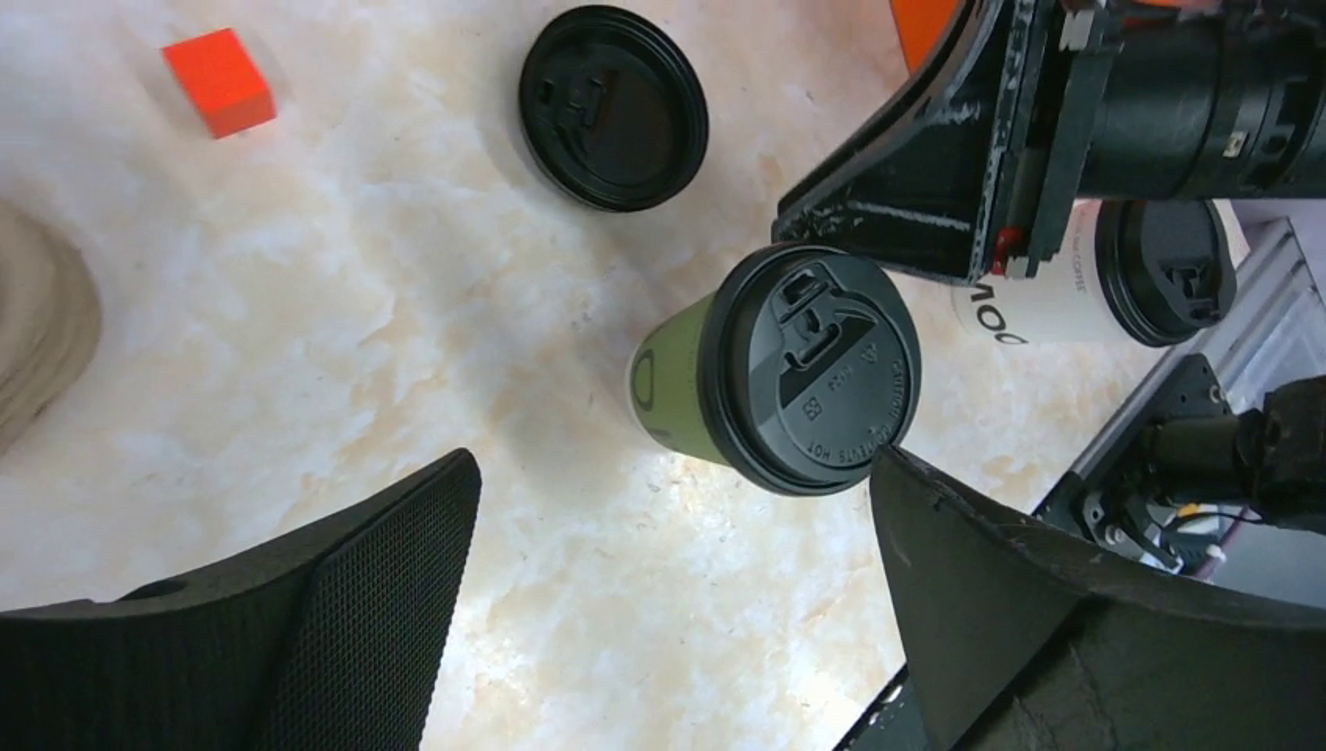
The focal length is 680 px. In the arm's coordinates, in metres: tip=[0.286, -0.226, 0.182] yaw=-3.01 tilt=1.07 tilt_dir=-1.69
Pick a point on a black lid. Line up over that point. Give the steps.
Black lid: pixel (807, 348)
Where the gripper would land: (515, 468)
Gap right in the image ≈ 0.072 m
Gap up in the image ≈ 0.039 m
Image right, in the arm's axes = (cos(yaw), sin(yaw)) = (cos(-3.01), sin(-3.01)) = (-0.991, -0.131)
Image up, in the arm's axes = (-sin(yaw), cos(yaw)) = (0.131, -0.991)
Move = gap right × image right + gap up × image up = 0.072 × (-0.991, -0.131) + 0.039 × (0.131, -0.991) = (-0.066, -0.048) m
Target = tip + move = (0.286, -0.226) + (-0.066, -0.048) = (0.220, -0.274) m
Length of the move = √((-0.066)² + (-0.048)²) = 0.082 m
Lined up before the move (within 0.02 m)? 0.082 ≥ 0.02, so no
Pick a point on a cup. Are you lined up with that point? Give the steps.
Cup: pixel (1134, 285)
Where the gripper would land: (515, 468)
Gap right in the image ≈ 0.270 m
Gap up in the image ≈ 0.087 m
Image right, in the arm's axes = (cos(yaw), sin(yaw)) = (cos(-3.01), sin(-3.01)) = (-0.991, -0.131)
Image up, in the arm's axes = (-sin(yaw), cos(yaw)) = (0.131, -0.991)
Move = gap right × image right + gap up × image up = 0.270 × (-0.991, -0.131) + 0.087 × (0.131, -0.991) = (-0.256, -0.122) m
Target = tip + move = (0.286, -0.226) + (-0.256, -0.122) = (0.030, -0.348) m
Length of the move = √((-0.256)² + (-0.122)²) = 0.284 m
Lined up (within 0.02 m)? 0.284 ≥ 0.02, so no
